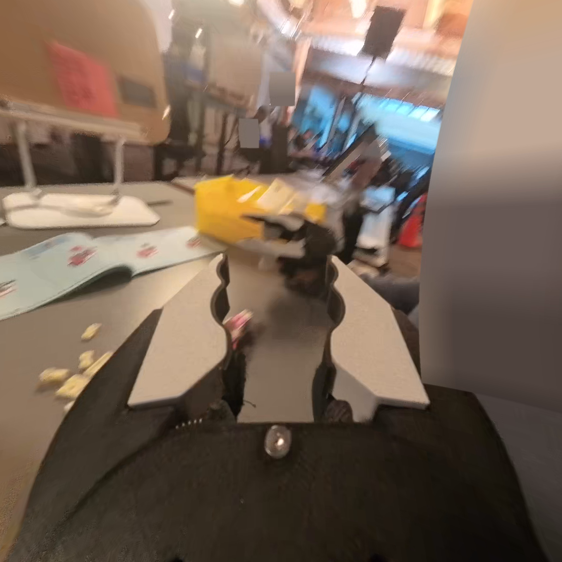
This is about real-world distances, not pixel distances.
| Distance (the point at column 288, row 141, the point at column 345, row 50) | 3.965 meters |
| camera range to the point at column 345, row 50 | 4.567 meters |
| the point at column 191, row 260 camera range | 0.435 meters |
| camera depth of the point at column 20, row 538 | 0.041 meters |
| the point at column 183, row 10 distance from lens | 0.717 meters |
